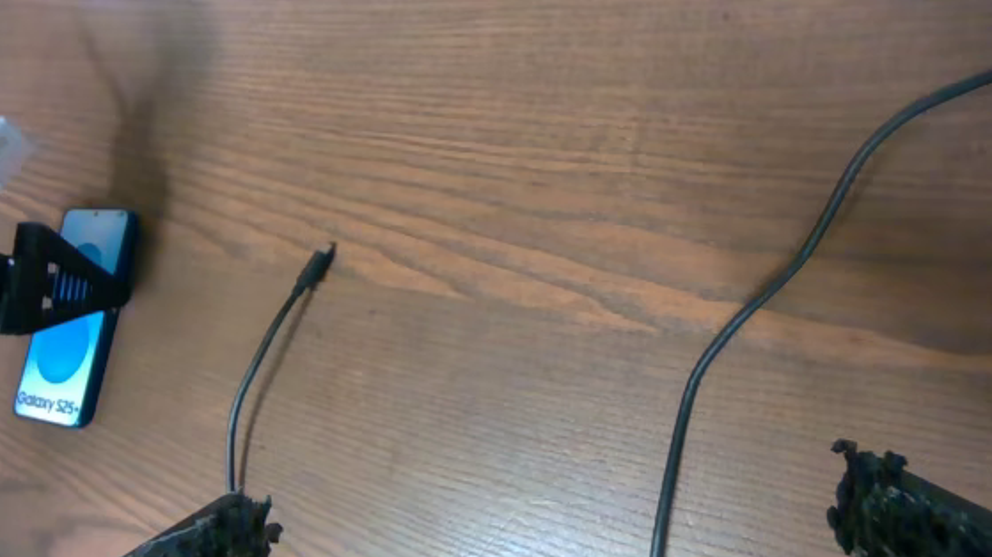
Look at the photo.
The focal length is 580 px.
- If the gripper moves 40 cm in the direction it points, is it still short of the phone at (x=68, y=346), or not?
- no
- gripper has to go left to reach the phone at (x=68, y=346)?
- yes
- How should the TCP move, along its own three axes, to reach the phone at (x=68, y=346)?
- 31.9 cm left, 11.3 cm down and 27.5 cm forward
